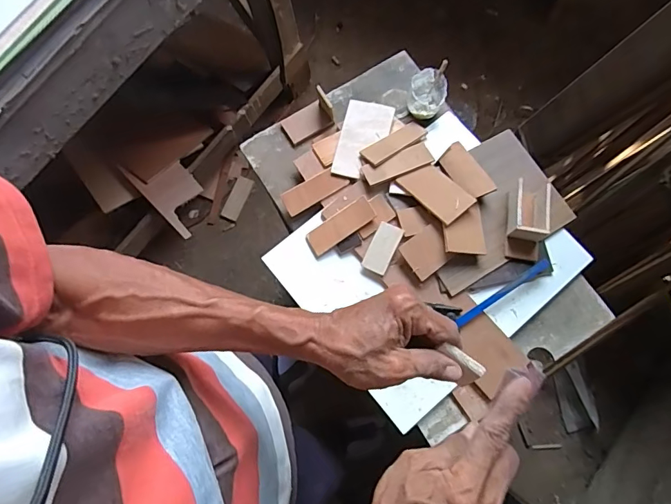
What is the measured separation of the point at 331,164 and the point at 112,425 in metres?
0.54

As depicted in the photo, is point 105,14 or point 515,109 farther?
point 515,109

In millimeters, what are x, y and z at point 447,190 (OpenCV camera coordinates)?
(171, -94, 666)

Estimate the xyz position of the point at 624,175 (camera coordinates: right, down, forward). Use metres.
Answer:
(0.635, -0.167, 0.946)

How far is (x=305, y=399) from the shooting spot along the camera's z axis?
1.18 m

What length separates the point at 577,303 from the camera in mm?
675

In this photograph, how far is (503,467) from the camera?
1.052 ft

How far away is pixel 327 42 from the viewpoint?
1479 millimetres

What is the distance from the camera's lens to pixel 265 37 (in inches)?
48.11

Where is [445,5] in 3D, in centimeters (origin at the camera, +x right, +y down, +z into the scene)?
(35.7, -79.5, 139.7)

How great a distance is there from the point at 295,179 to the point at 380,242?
0.19 metres

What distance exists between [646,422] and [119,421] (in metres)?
1.20

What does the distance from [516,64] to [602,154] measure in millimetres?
573

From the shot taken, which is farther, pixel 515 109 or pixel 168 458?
pixel 515 109

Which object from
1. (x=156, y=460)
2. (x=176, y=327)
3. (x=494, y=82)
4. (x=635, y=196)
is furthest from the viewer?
(x=494, y=82)

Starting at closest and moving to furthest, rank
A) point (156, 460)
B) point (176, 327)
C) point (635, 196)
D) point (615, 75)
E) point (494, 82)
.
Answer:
point (156, 460) < point (176, 327) < point (615, 75) < point (635, 196) < point (494, 82)

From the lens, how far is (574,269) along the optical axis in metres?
0.68

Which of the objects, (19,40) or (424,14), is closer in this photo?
(19,40)

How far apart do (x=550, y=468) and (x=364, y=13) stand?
4.942 ft

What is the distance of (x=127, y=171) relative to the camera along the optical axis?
1.15 metres

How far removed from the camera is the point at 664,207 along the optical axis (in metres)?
0.91

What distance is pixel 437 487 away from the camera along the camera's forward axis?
0.979 ft

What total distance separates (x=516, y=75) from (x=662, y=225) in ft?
2.68
